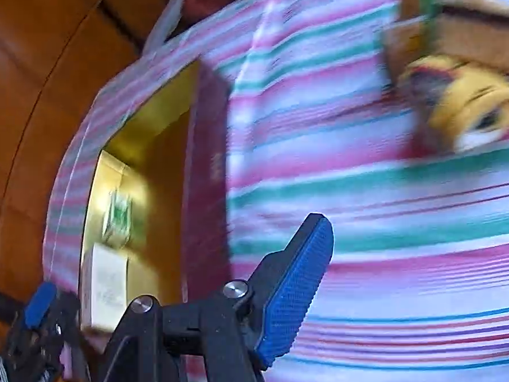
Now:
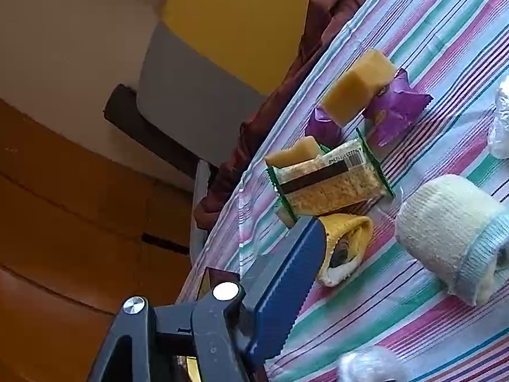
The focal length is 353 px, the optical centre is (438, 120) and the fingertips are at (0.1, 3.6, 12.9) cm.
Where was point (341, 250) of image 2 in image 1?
[491, 114]
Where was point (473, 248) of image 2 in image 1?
out of view
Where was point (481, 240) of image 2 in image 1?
out of view
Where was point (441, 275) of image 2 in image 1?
out of view
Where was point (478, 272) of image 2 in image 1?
out of view
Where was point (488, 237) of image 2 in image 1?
out of view
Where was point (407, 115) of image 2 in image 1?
out of view
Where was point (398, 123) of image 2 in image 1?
out of view
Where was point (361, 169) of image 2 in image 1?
out of view
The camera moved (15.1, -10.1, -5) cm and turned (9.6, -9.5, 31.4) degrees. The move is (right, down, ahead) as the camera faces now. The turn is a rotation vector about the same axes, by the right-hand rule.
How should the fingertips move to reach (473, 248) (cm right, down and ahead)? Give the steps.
Same point in image 1: out of view, so can't triangulate
Depth by eye: about 16.5 cm
Right of the camera: about 1.7 cm
Down from the camera: about 6.3 cm
From the fingertips = (right, down, depth) - fingertips = (1.7, 6.3, 16.5) - (0.1, 3.6, 12.9) = (1.6, 2.7, 3.6) cm
Would the fingertips close on that exact spot? no
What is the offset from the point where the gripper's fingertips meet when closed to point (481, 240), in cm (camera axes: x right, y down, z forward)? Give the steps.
Same point in image 1: out of view, so can't triangulate
Depth by eye: about 16.5 cm
Right of the camera: about 2.1 cm
Down from the camera: about 5.8 cm
From the fingertips = (right, down, depth) - fingertips = (2.1, 5.8, 16.5) - (0.1, 3.6, 12.9) = (2.0, 2.2, 3.6) cm
Would the fingertips close on that exact spot? no
